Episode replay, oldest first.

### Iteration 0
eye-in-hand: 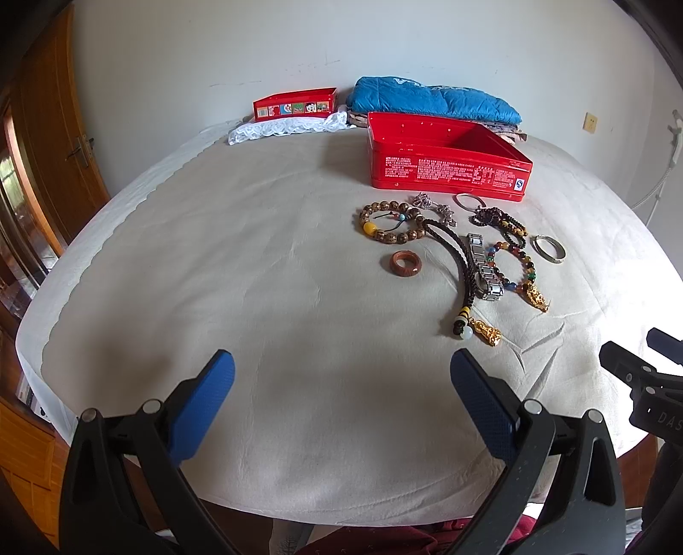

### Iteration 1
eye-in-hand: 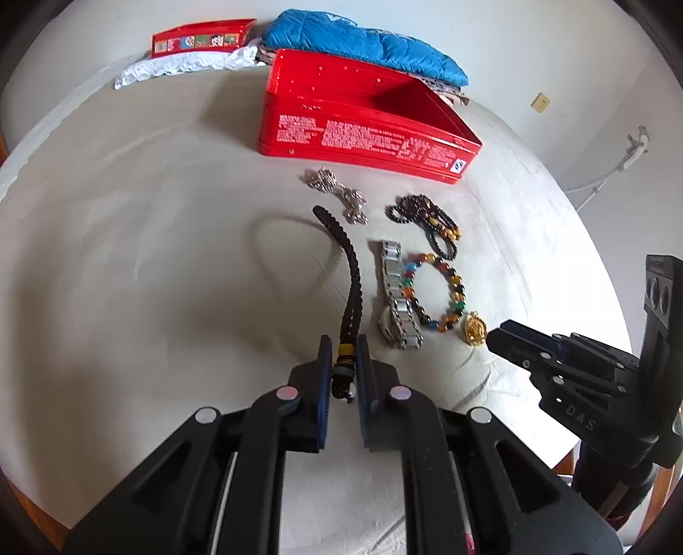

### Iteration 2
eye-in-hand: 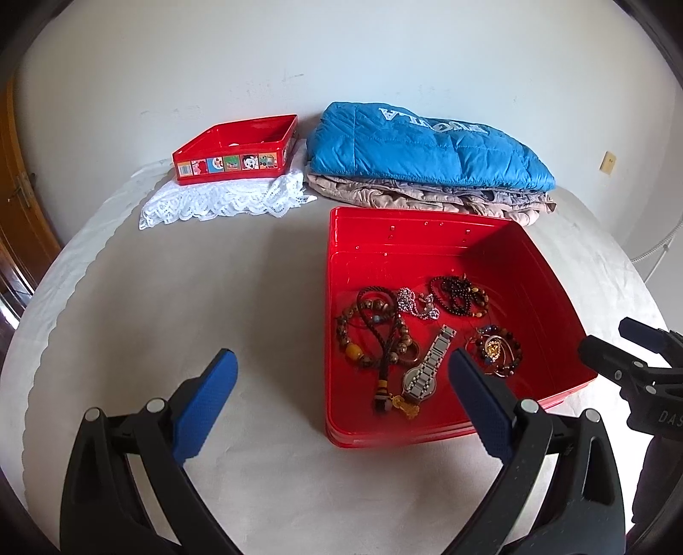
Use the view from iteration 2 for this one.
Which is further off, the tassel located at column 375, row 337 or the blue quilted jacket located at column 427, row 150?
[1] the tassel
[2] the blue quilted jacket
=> 2
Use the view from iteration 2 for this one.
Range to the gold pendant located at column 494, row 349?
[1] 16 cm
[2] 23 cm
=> 2
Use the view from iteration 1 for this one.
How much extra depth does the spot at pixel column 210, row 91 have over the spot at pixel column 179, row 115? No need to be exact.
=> 5 cm
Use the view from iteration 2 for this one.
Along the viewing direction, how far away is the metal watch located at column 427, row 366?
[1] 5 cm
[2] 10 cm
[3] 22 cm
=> 3
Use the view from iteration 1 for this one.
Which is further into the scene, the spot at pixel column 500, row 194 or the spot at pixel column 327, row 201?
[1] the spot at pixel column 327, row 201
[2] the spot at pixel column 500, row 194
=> 2
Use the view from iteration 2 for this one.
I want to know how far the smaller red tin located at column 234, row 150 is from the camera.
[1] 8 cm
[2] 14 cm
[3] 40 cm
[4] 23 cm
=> 3
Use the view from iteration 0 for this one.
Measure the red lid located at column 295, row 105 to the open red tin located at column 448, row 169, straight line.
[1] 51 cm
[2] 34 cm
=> 1
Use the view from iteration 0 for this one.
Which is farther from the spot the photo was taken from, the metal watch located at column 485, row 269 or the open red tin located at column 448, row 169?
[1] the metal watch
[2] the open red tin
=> 2
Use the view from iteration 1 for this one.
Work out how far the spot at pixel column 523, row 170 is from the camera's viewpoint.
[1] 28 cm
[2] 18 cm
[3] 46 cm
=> 3
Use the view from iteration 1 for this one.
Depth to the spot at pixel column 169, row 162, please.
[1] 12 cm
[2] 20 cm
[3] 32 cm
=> 2
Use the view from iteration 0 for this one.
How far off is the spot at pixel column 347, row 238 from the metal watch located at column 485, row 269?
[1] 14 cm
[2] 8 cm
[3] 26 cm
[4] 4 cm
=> 1
